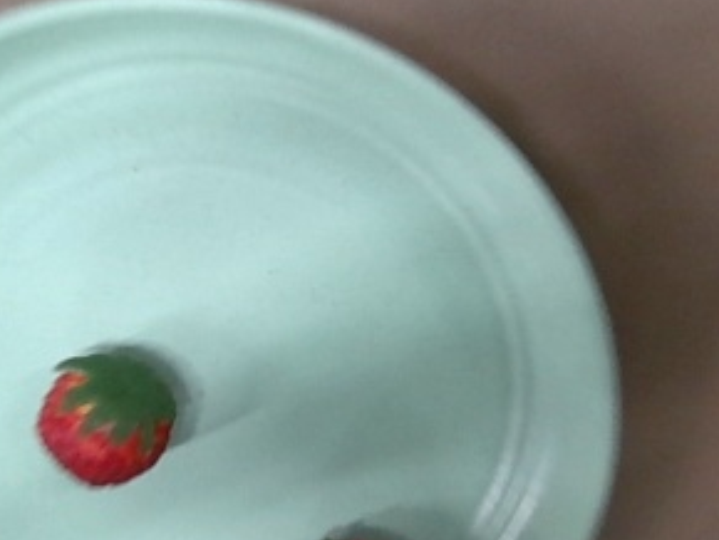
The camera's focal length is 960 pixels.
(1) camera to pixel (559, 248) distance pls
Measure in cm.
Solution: 20.9 centimeters from the camera.
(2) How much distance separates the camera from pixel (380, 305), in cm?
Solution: Roughly 23.4 centimeters from the viewpoint.
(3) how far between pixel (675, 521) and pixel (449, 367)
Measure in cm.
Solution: 7.7 centimeters
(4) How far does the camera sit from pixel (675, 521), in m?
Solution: Its depth is about 0.252 meters.
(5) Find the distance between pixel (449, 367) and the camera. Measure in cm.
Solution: About 23.7 centimeters from the camera.
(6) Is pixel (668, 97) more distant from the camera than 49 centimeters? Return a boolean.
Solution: false
